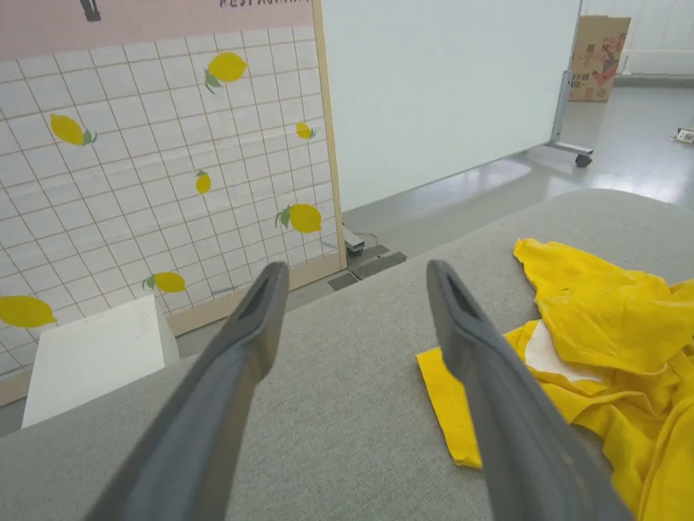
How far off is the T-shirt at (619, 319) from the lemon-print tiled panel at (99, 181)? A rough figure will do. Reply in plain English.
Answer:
My estimate is 71 cm.
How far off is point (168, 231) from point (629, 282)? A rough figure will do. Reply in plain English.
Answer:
My estimate is 69 cm.
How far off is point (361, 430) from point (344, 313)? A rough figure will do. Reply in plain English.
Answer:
My estimate is 13 cm.
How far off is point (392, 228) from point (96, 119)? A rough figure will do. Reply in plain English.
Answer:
My estimate is 86 cm.
